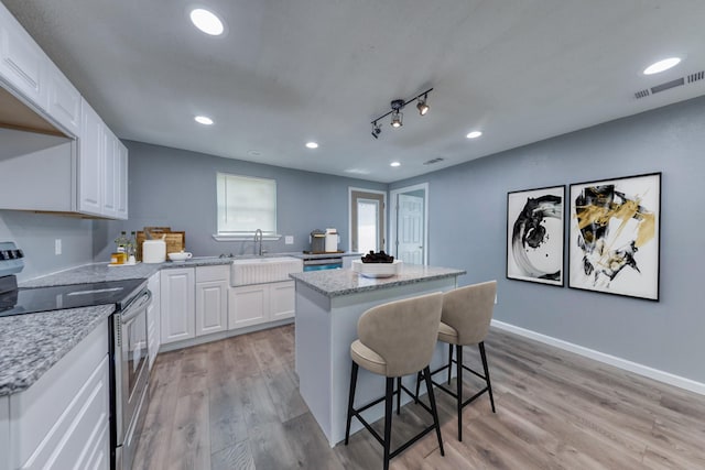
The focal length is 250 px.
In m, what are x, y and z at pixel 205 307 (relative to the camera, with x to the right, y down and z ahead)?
(-1.71, 0.84, 2.89)

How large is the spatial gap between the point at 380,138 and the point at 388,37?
1.51 meters

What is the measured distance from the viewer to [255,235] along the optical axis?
12.7 ft

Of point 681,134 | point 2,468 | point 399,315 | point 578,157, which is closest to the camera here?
point 2,468

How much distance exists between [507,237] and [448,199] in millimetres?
1119

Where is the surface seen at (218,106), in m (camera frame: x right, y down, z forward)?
(-1.18, -1.14, 2.20)

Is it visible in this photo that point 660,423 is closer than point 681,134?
Yes

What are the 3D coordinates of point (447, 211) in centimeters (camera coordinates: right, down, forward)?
(158, -38, 414)

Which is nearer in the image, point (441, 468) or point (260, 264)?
point (441, 468)

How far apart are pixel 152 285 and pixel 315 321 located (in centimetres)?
171

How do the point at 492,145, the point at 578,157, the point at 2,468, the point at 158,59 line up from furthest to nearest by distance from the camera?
the point at 492,145 → the point at 578,157 → the point at 158,59 → the point at 2,468

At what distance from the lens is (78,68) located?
5.55 feet

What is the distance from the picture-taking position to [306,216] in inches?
174

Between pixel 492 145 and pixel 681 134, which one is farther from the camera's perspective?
pixel 492 145

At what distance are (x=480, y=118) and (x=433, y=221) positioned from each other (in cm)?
216

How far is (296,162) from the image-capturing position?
3898 mm

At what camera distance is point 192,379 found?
7.29 feet

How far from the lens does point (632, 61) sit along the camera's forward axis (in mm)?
1623

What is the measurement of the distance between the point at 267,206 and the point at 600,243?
4.21 meters

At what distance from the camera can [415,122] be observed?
2.51 meters

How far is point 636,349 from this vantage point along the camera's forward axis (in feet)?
7.73

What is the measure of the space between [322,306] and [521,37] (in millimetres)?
1990

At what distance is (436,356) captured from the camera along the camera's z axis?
2154 millimetres
